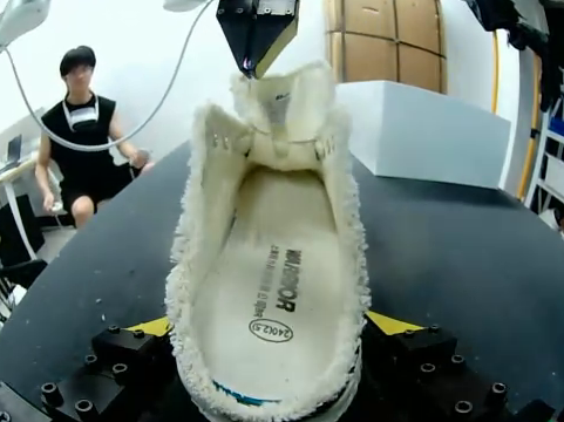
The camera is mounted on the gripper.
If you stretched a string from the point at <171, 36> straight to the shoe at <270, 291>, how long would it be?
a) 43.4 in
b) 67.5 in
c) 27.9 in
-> b)
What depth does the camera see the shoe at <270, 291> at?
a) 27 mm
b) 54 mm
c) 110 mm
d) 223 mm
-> c)
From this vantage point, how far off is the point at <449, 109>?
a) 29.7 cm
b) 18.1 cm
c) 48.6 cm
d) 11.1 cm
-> a)
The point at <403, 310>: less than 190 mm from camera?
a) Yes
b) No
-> a)
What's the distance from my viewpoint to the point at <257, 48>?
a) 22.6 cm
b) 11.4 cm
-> b)
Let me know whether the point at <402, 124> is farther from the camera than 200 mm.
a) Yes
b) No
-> a)
